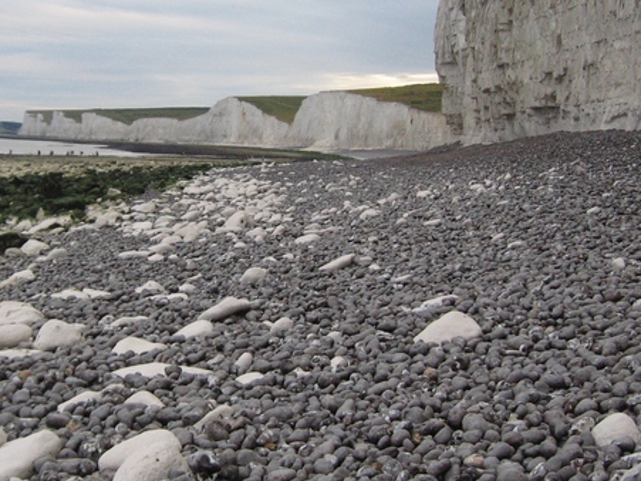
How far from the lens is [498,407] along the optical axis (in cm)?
322

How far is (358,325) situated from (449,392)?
3.95 feet

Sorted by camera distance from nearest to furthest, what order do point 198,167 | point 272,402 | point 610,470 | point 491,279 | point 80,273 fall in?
point 610,470 → point 272,402 → point 491,279 → point 80,273 → point 198,167

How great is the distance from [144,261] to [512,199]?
14.0 ft

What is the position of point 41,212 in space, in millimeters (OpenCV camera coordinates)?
(-5116, -510, 12236)

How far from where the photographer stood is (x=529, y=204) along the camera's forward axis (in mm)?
7512

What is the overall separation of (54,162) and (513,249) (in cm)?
3473

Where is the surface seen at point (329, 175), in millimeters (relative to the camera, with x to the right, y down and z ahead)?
(190, -1583, 16537)

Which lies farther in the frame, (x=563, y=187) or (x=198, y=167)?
(x=198, y=167)

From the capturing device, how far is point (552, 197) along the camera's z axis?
7687 mm

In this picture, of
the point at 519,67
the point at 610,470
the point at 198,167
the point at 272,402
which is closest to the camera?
the point at 610,470

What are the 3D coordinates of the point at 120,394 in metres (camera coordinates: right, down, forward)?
(-1.10, 0.84, 3.73)

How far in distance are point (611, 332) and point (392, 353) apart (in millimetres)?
1204

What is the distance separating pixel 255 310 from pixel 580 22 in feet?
58.8

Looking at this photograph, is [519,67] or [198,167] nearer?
[519,67]

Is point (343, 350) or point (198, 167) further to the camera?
point (198, 167)

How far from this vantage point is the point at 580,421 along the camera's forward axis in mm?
3012

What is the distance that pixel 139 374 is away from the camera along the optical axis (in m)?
4.00

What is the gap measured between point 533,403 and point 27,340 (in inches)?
139

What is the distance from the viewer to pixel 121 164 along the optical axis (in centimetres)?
3569

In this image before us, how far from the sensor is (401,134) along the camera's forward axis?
62549 mm

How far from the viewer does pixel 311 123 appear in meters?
70.2

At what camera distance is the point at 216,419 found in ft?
10.8
